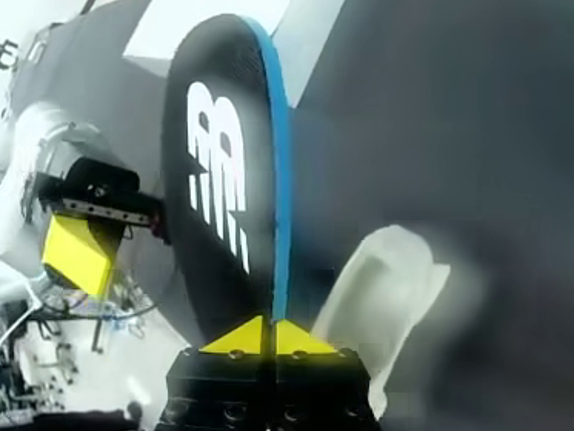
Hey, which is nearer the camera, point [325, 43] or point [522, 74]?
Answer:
point [522, 74]
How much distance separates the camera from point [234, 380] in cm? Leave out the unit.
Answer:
7.7
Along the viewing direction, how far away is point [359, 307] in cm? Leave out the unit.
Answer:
27.5
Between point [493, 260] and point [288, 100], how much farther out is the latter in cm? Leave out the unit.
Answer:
13.1
